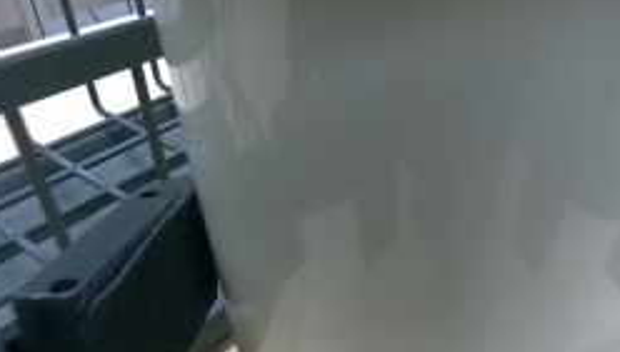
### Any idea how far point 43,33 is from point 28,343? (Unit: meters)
1.773 meters

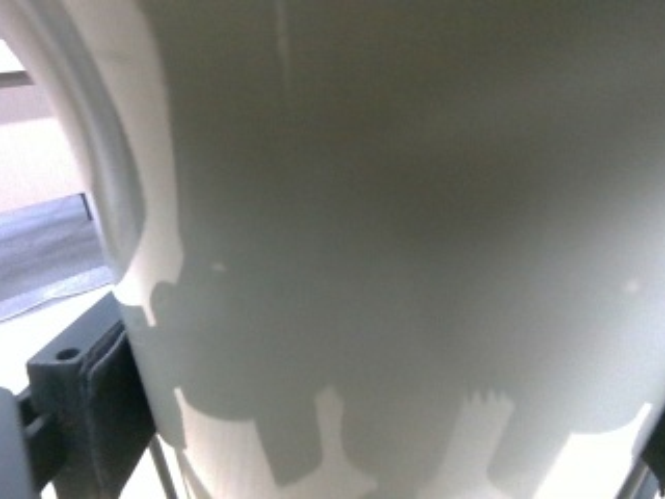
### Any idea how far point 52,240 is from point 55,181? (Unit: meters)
0.687 meters

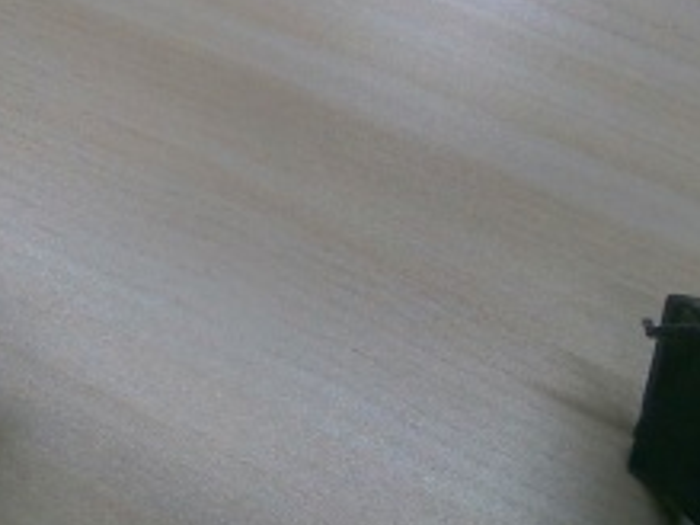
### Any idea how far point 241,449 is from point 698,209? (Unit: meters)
0.086 meters

